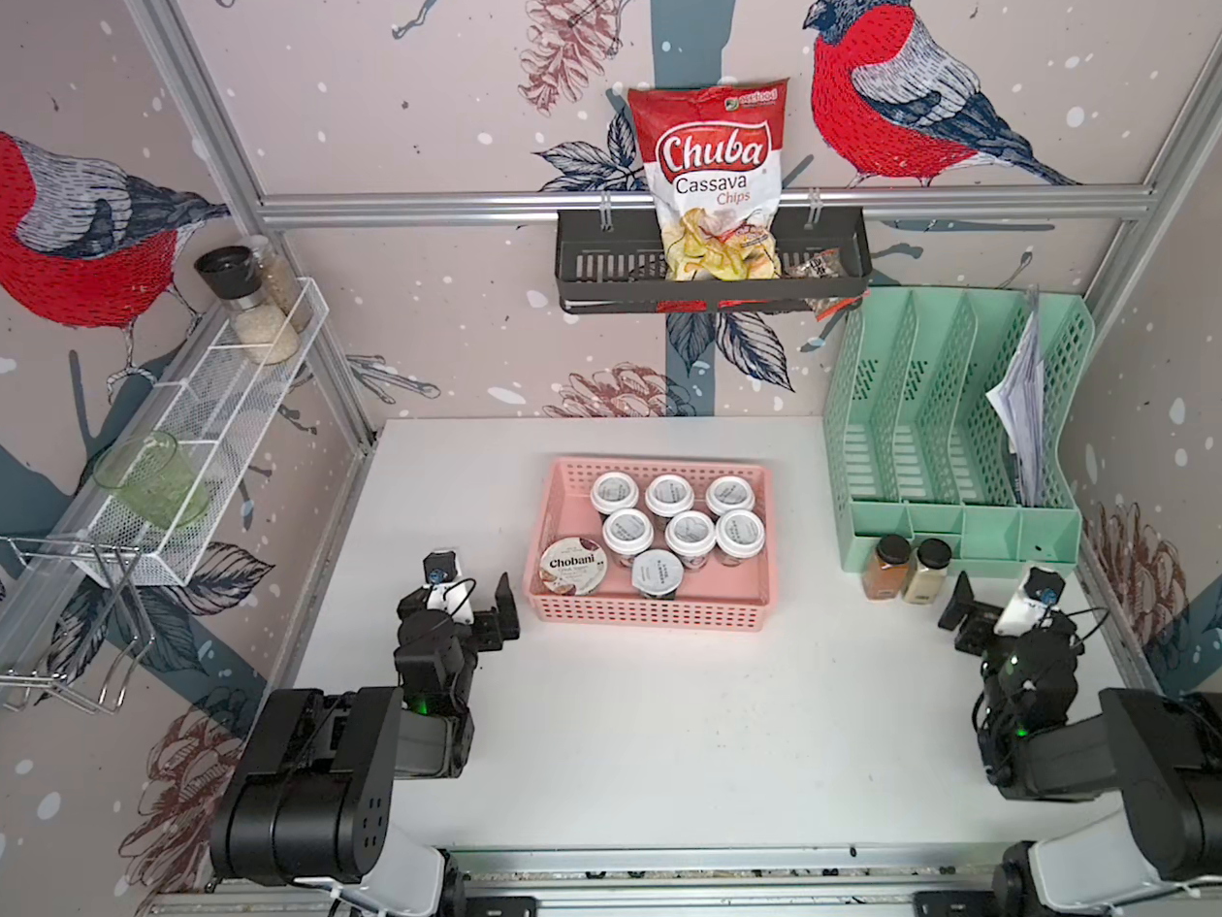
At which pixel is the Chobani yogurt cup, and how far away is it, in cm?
(573, 566), 99.4 cm
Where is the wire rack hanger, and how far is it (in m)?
(67, 619), 0.685 m
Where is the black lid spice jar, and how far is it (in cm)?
(234, 272), 79.6 cm
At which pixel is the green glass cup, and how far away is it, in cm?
(149, 470), 70.3 cm
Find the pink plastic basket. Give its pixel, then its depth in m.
(626, 541), 0.997 m
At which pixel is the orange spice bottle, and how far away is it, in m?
(879, 582), 0.977 m
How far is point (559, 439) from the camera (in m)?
1.254
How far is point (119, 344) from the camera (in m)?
0.760
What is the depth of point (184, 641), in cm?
84.1
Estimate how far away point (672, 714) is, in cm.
90.7
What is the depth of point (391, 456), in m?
1.229
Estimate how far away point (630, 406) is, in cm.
125.2
